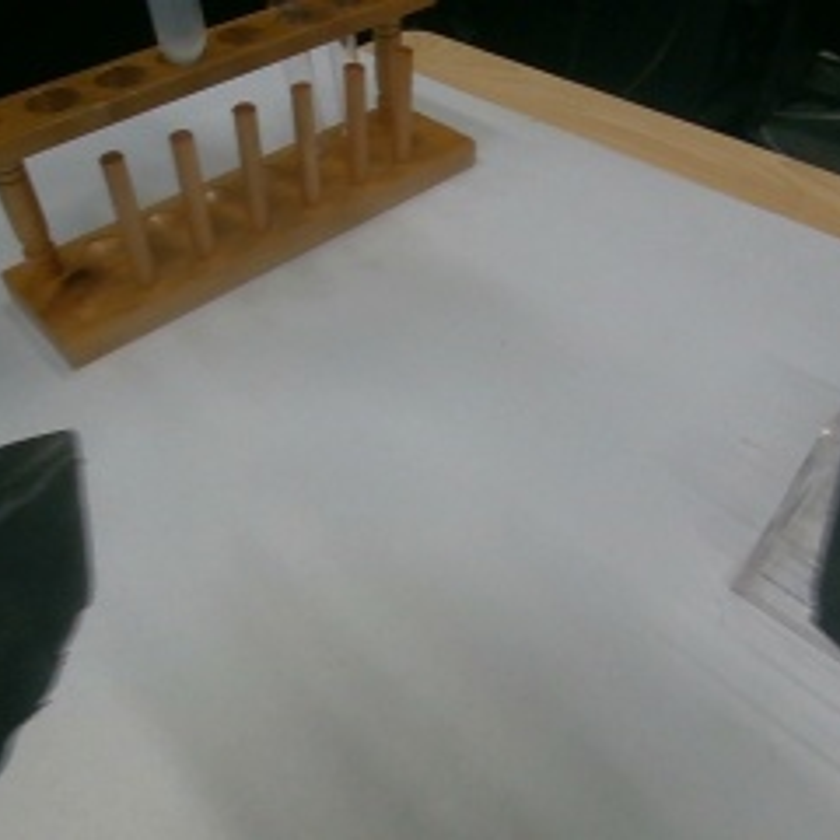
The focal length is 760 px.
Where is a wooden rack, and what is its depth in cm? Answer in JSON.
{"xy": [103, 288], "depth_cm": 32.9}
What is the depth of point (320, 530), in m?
0.258
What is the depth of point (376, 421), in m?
0.291
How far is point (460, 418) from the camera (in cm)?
29.1
